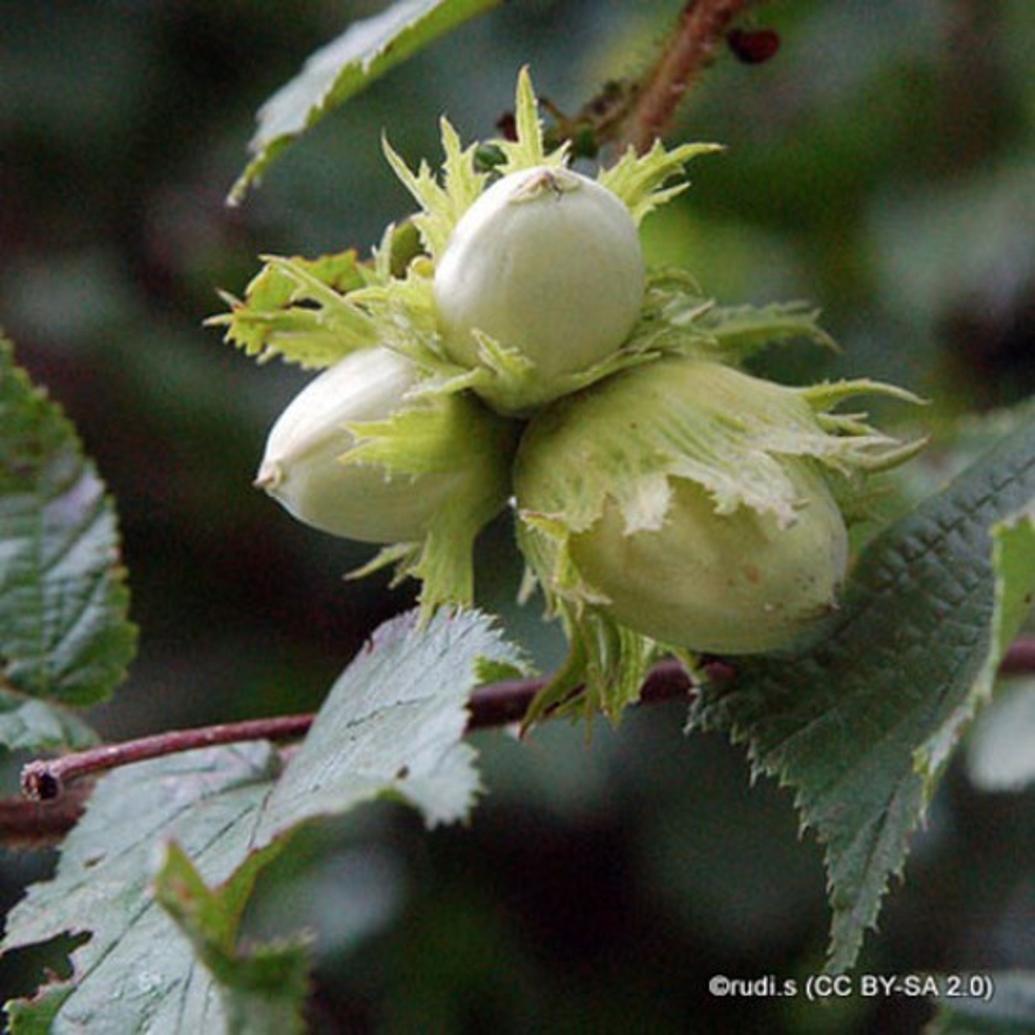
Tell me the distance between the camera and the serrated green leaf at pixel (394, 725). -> The camera sees the serrated green leaf at pixel (394, 725) at a depth of 17.0 centimeters.
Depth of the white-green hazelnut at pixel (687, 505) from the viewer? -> From the viewpoint of this photo, the white-green hazelnut at pixel (687, 505) is 17.1 centimeters away.
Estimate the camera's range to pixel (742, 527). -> Along the camera's viewing axis, pixel (742, 527) is 16.9 centimeters out.
